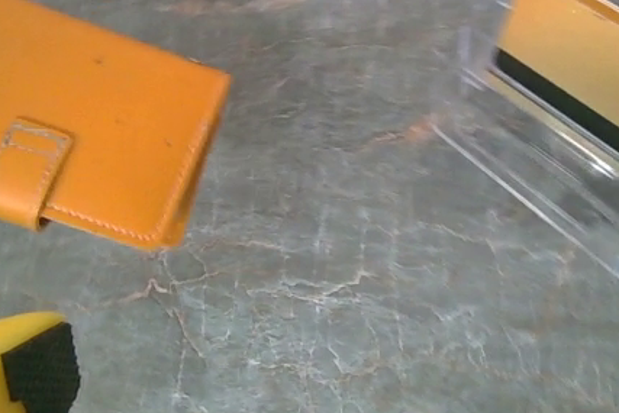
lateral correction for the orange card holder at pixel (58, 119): left
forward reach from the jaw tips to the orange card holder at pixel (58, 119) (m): 0.110
